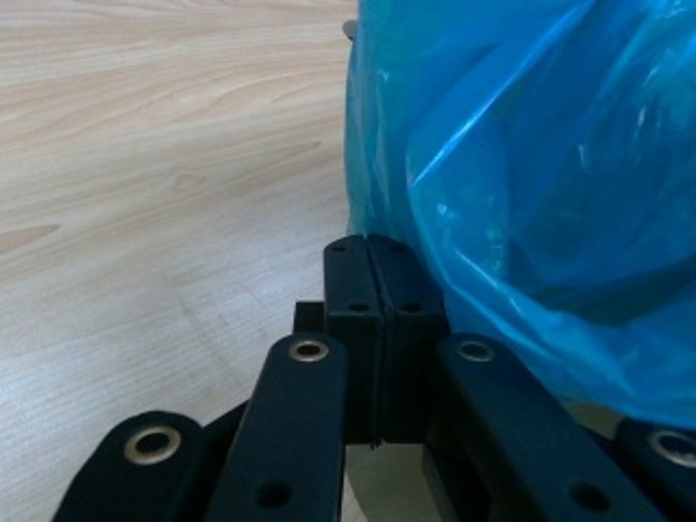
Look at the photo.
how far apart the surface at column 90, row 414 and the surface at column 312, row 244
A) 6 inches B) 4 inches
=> A)
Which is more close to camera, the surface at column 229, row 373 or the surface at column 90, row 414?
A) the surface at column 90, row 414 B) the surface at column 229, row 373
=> A)
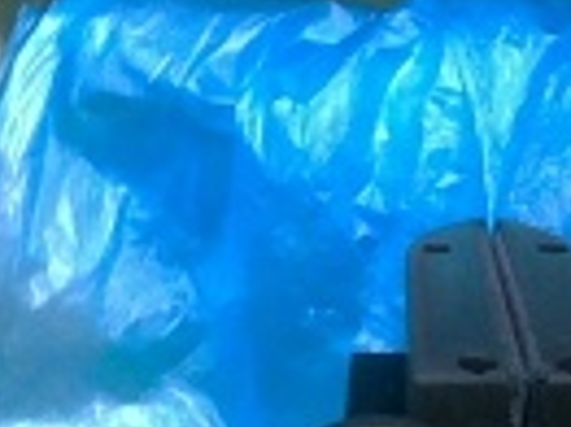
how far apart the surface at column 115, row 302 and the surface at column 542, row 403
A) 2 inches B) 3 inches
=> B)
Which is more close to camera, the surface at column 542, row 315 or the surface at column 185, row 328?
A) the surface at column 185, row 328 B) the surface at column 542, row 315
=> B)
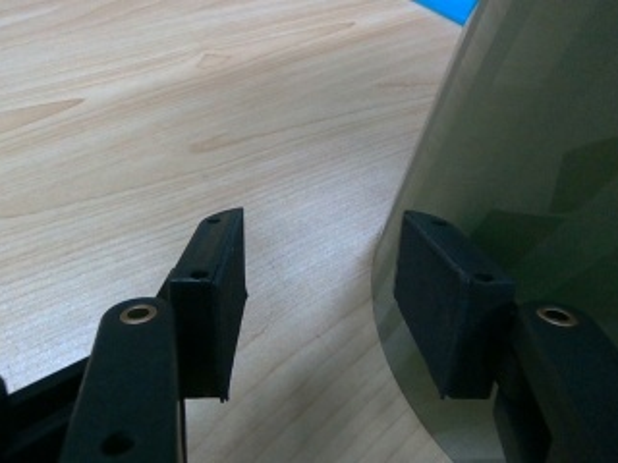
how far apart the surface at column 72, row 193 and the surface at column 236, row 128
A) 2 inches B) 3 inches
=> B)
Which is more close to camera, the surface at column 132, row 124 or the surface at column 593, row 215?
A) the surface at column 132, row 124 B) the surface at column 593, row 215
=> B)
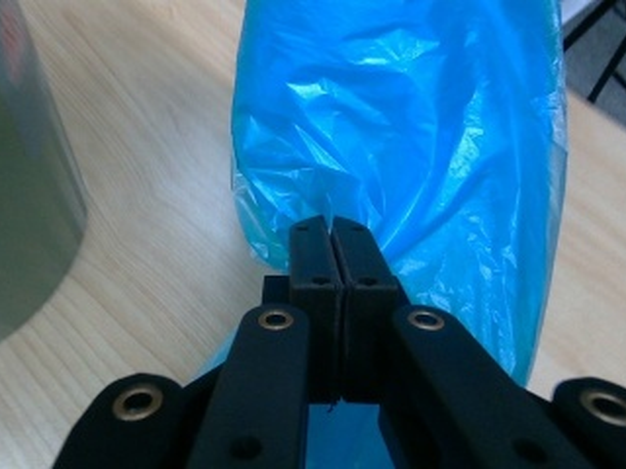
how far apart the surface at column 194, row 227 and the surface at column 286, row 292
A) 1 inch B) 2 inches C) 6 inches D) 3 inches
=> C)
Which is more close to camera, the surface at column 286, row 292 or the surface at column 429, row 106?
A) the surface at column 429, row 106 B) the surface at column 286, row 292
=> B)
